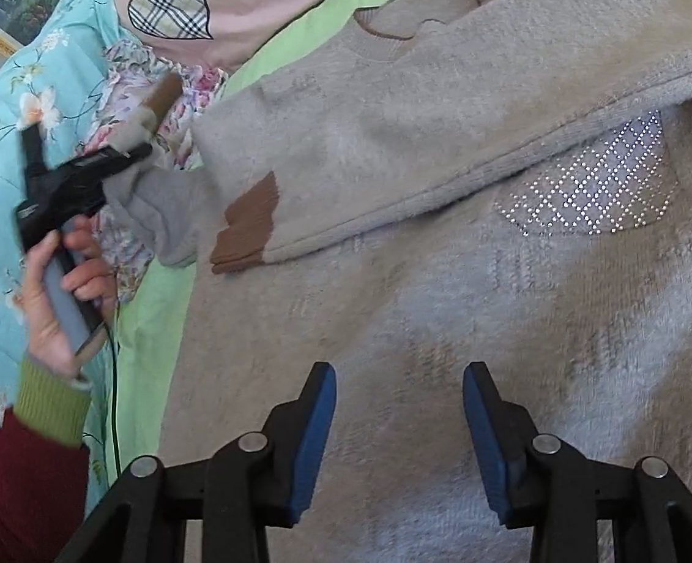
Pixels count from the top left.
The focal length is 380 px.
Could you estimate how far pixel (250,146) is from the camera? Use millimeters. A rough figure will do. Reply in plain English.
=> Its depth is about 352 mm.
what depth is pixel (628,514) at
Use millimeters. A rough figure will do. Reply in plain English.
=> 54 mm or so.
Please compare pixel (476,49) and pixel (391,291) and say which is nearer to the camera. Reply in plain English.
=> That's pixel (391,291).
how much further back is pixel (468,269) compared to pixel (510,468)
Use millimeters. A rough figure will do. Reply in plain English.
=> 74 mm, approximately.
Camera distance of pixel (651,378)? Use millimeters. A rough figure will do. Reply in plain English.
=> About 84 mm from the camera.
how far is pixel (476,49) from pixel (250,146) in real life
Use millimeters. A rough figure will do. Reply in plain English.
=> ~237 mm
